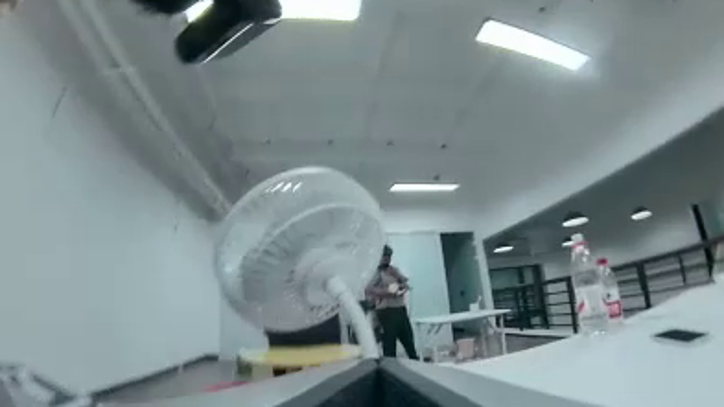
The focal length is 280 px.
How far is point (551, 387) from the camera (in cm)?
37.3
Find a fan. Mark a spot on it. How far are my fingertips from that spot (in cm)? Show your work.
Where the fingertips would meet: pixel (359, 344), depth ≈ 10.7 cm
Fan: pixel (299, 240), depth ≈ 19.5 cm
Ahead = object depth − fingertip depth = 19.5 − 10.7 = 8.8 cm
Right of the fingertips ≈ -4.9 cm
Down from the fingertips ≈ -3.4 cm
Total distance = √(ahead² + right² + down²) = √(8.8² + (-4.9)² + (-3.4)²) = 10.6 cm
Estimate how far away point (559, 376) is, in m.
0.417
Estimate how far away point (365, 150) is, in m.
4.782
